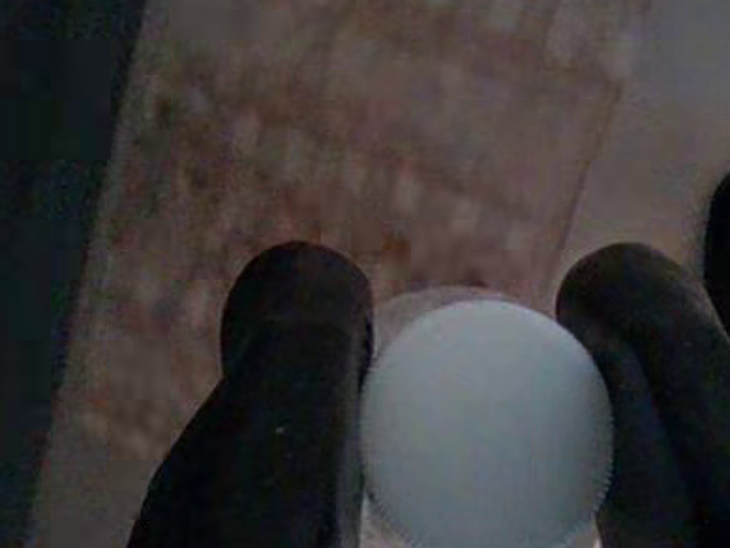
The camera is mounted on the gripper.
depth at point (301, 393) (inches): 3
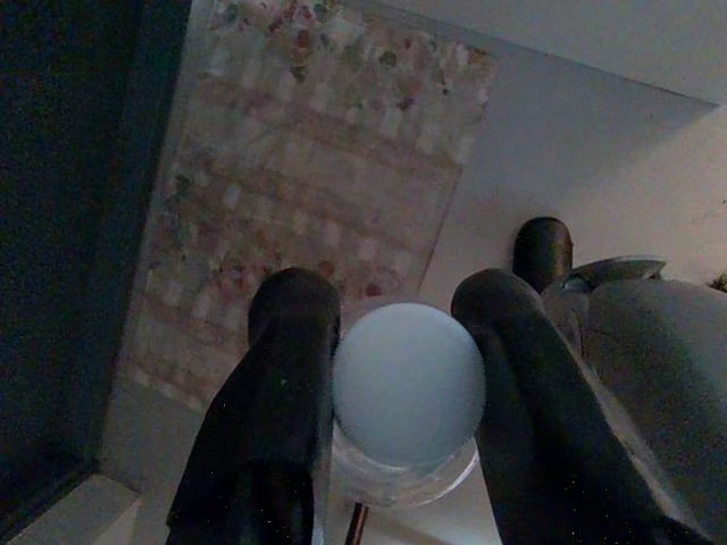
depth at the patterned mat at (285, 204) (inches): 26
